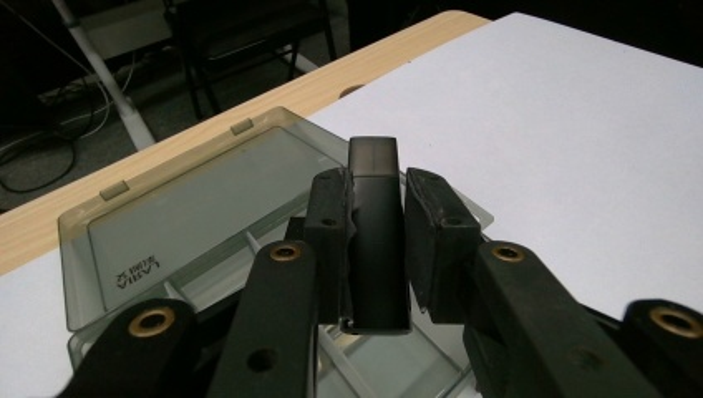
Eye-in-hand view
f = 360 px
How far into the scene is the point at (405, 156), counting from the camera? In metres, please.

0.293

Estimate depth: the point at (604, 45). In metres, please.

0.389

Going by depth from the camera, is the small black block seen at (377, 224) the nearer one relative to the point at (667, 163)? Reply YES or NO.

YES

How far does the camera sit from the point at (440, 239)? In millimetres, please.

78

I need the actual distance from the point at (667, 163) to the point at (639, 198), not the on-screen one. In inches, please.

2.0

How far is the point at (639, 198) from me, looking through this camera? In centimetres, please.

25.2

